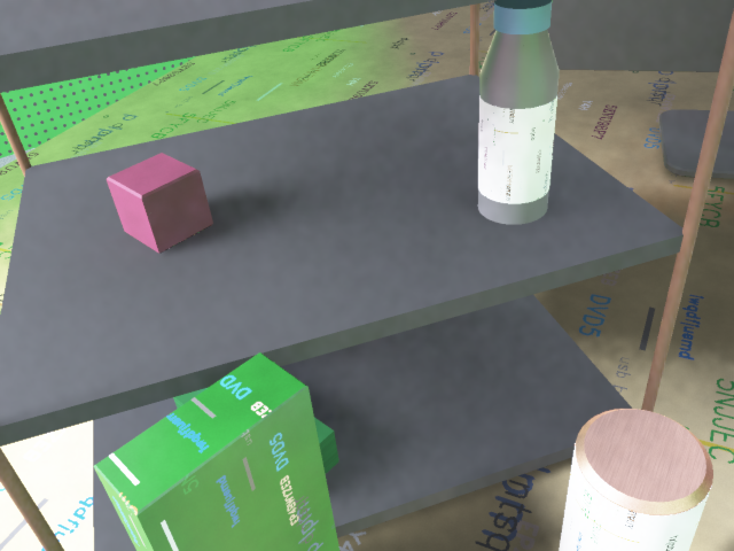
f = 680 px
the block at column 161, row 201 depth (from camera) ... 413 mm
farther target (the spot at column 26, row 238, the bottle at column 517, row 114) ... the spot at column 26, row 238
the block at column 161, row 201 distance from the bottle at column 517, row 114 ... 216 mm
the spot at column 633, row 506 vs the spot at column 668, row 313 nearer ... the spot at column 633, row 506
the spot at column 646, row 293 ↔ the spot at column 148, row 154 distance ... 455 mm
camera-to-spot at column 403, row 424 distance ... 515 mm
